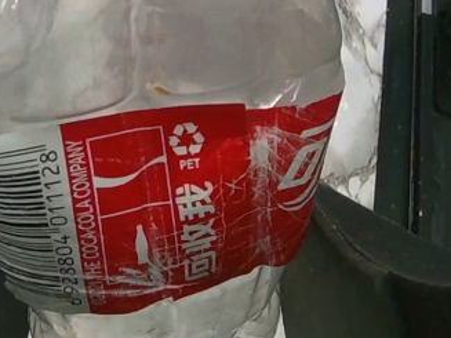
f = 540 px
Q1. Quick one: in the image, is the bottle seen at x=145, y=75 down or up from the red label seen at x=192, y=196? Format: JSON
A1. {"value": "up"}

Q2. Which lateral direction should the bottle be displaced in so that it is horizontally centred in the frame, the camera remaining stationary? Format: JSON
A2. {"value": "right"}

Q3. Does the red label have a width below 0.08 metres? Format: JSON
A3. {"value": true}

